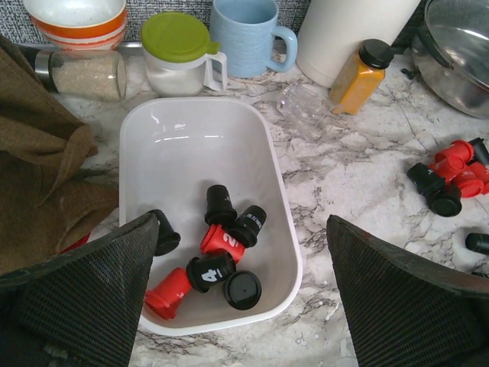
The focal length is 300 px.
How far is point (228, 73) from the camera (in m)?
0.44
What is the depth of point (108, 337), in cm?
9.9
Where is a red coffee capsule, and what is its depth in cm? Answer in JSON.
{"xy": [163, 300], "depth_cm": 27.0}
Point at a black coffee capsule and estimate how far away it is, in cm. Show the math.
Pixel: (206, 271)
Edge pixels: (189, 281), (230, 256)
Size in the image = sqrt((230 - 189)**2 + (281 - 256)**2) = 48 px
Real size ~ 4.6 cm
Distance = focal length * real size / size in the image = 300 * 4.6 / 48 = 28.8 cm
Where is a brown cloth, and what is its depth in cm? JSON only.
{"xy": [50, 209], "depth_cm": 30.5}
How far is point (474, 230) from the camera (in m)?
0.41
